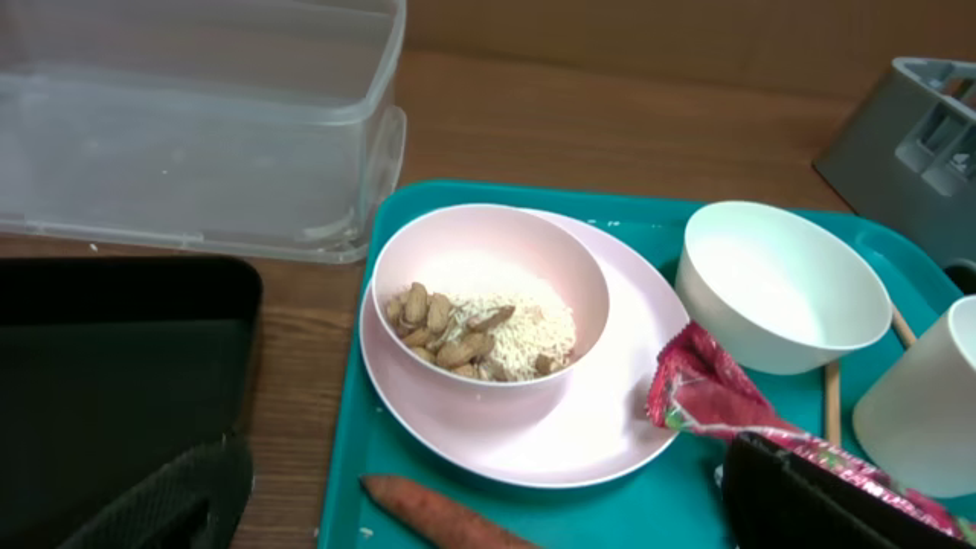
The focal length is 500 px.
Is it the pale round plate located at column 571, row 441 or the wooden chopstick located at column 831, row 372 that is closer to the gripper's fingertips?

pale round plate

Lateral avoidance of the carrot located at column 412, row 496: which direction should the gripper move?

right

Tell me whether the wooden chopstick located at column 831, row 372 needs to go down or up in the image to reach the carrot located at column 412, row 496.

down

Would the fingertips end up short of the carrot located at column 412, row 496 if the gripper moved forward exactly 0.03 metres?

yes

